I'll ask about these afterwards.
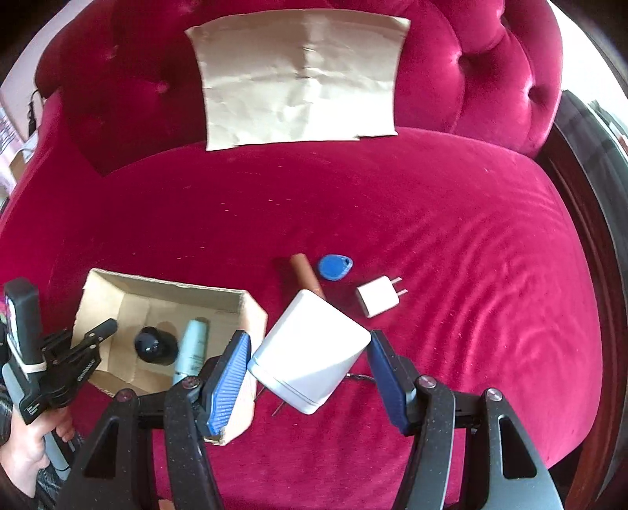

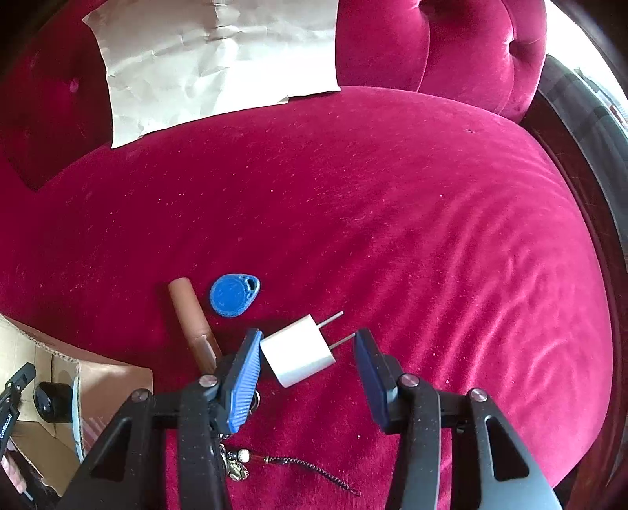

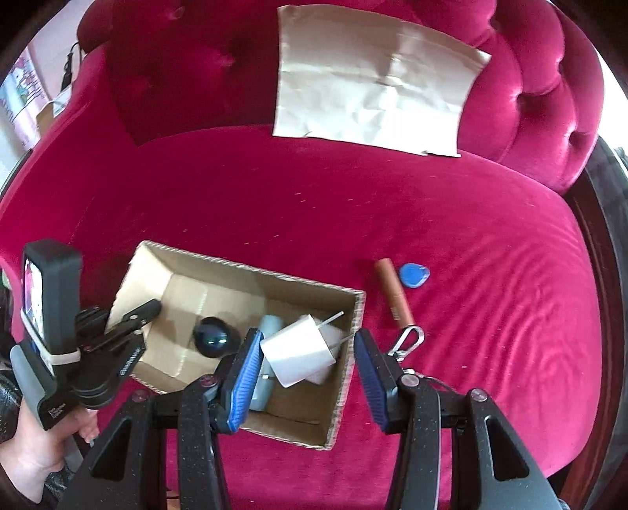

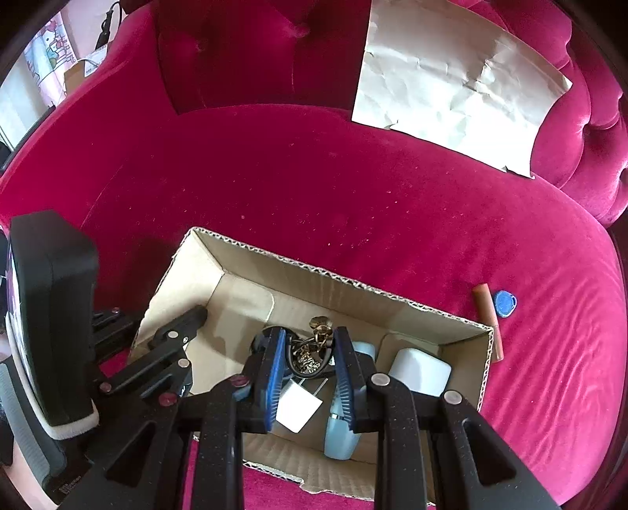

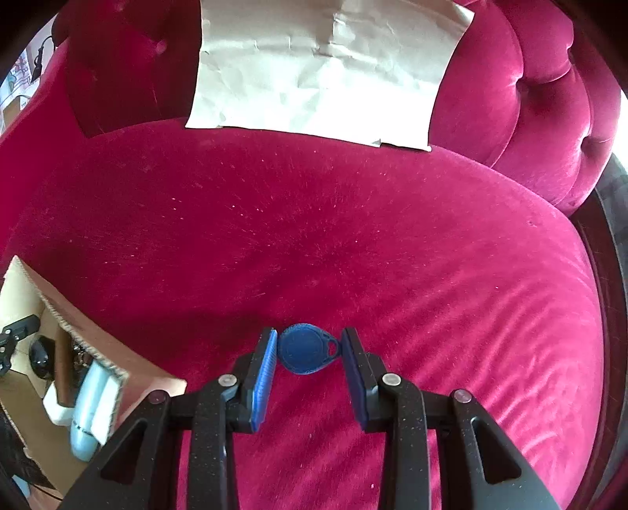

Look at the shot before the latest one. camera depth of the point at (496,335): 0.16 metres
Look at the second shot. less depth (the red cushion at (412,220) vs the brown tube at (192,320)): the brown tube
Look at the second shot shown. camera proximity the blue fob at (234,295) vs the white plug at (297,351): the white plug
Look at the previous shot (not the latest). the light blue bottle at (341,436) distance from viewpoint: 0.13 metres
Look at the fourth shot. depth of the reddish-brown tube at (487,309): 0.17 metres
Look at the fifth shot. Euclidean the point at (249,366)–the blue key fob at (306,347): 0.04 metres
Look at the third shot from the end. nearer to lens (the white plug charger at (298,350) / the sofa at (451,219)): the white plug charger
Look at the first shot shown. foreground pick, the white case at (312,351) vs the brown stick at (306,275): the white case
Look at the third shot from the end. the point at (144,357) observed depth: 0.21 metres
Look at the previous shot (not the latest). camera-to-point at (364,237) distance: 0.21 metres
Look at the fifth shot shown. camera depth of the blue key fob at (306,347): 0.12 metres
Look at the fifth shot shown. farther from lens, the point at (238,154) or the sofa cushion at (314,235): the point at (238,154)
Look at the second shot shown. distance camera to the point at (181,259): 0.16 metres
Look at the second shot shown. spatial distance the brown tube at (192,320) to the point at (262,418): 0.07 metres
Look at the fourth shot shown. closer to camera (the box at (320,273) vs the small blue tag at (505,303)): the box
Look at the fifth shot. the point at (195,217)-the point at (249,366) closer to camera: the point at (249,366)
